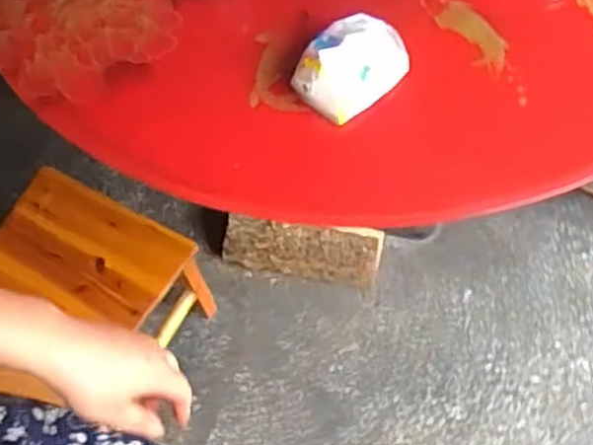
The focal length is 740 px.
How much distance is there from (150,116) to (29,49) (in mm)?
218

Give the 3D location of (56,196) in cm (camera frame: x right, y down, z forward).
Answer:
(-39.7, -4.3, 121.7)

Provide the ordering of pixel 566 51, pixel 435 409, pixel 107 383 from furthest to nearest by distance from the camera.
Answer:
1. pixel 435 409
2. pixel 566 51
3. pixel 107 383

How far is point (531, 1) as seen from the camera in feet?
3.282

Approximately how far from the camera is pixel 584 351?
56.94 inches

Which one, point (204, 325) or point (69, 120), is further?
point (204, 325)

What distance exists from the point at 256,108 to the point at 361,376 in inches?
27.50

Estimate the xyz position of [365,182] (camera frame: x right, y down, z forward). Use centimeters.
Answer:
(7.8, -4.7, 84.5)

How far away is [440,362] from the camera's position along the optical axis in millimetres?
1433

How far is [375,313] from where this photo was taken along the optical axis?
1.476 metres

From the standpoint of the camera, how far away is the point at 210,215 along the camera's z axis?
1.591 m

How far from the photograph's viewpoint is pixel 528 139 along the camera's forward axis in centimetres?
87.7

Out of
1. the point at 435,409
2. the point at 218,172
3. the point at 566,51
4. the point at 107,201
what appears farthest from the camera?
the point at 435,409

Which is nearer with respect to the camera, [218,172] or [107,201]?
[218,172]

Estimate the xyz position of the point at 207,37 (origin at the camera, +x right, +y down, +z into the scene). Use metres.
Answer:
(-0.117, -0.244, 0.959)

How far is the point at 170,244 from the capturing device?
3.866 ft

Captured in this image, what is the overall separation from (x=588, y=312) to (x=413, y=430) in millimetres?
427

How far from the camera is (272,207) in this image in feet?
2.772

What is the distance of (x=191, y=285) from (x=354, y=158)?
0.524 metres

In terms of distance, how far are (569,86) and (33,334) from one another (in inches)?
28.16

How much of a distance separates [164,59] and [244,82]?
0.365ft

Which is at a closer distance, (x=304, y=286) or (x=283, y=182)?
(x=283, y=182)

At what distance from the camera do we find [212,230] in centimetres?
159.5
